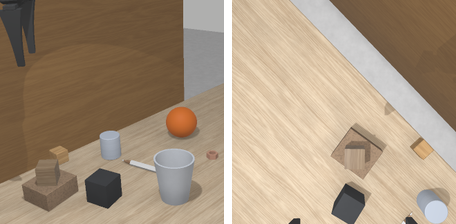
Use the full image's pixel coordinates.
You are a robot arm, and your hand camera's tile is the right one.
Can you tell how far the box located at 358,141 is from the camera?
33.9 centimetres
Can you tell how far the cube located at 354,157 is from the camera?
30.7 centimetres
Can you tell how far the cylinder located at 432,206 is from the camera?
31.7 centimetres
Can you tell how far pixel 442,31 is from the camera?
59.2 centimetres
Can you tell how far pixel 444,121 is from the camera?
122.1 centimetres
